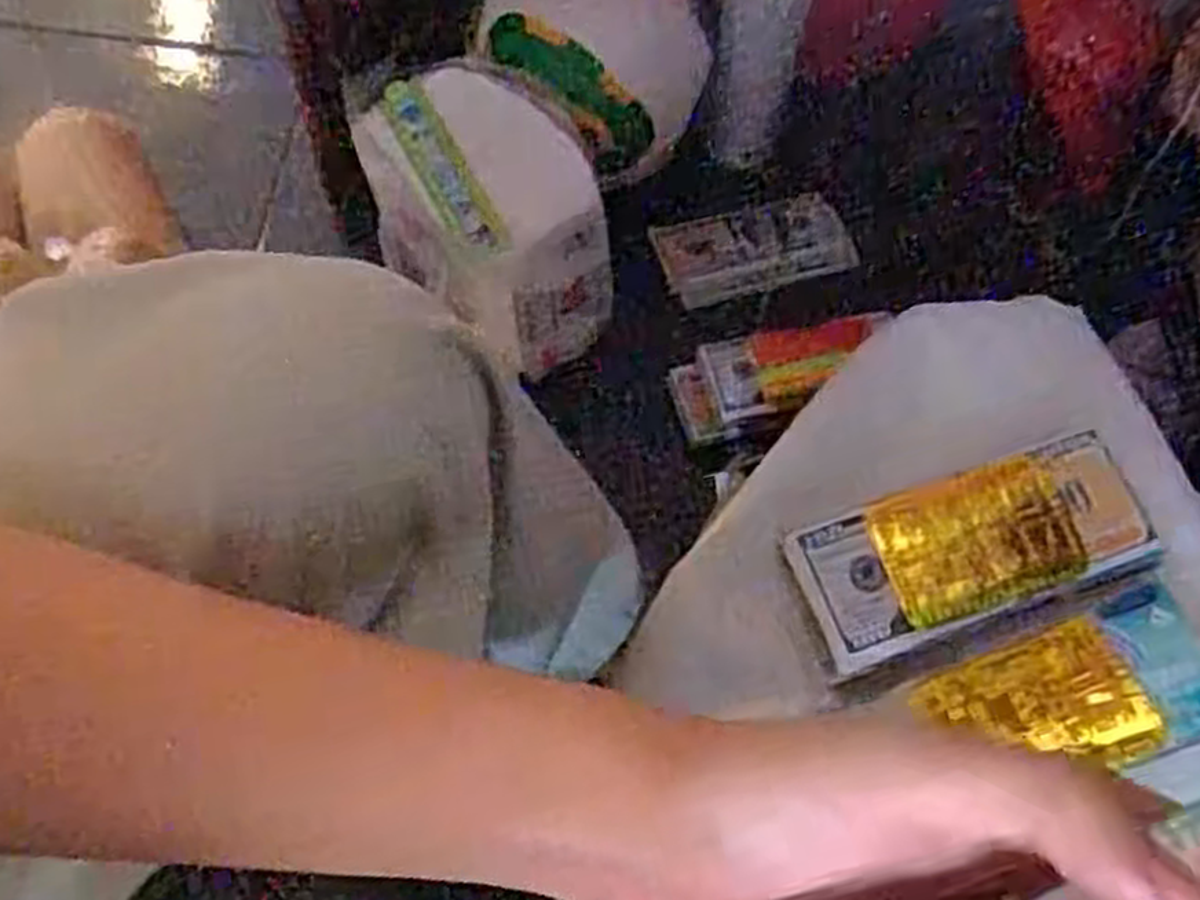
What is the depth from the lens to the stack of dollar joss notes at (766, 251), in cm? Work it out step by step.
Opposite edges: (663, 274), (849, 231)
Physical span across the view ~ 15.9 cm
Span in the image = sqrt((849 - 663)**2 + (274 - 231)**2) = 191 px
Focal length ~ 1100 px
Distance from the camera = focal length * physical span / span in the image = 1100 * 15.9 / 191 = 91.6 cm
